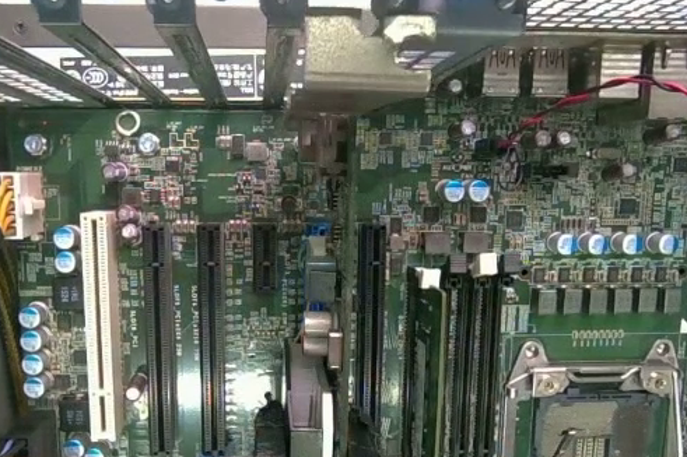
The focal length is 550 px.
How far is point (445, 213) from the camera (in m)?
0.215
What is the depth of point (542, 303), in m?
0.216
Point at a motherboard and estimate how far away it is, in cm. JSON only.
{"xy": [421, 280], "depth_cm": 20.0}
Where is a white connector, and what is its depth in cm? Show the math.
Location: (98, 224)
Opposite edges: (97, 211), (108, 440)
Size in the image = √((108 - 97)² + (440 - 211)²) = 229 px
True size ≈ 8.6 cm
Distance = focal length · true size / size in the image = 550 · 8.6 / 229 = 20.7 cm
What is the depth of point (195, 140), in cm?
20.7
